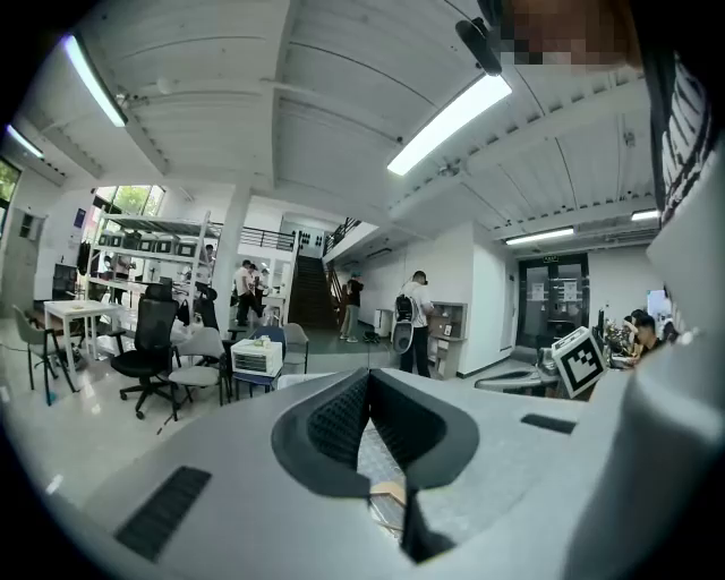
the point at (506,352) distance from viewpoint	11 feet
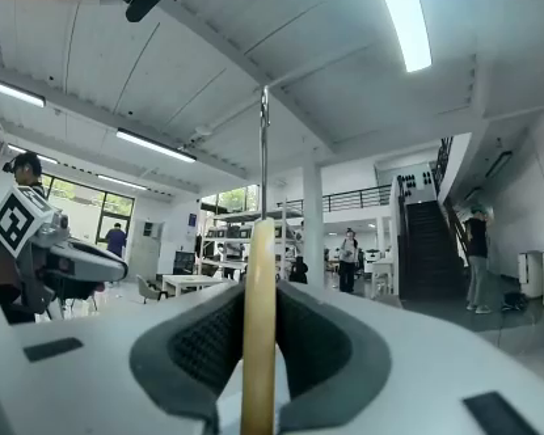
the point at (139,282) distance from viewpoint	8 feet
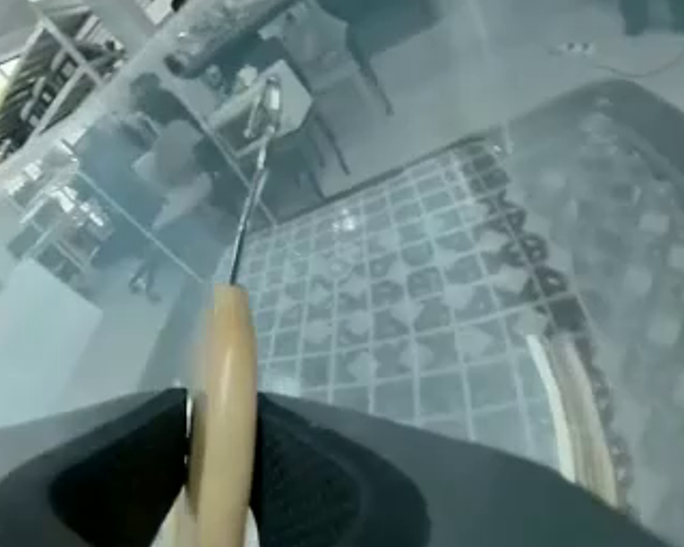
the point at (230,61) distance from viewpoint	1 foot
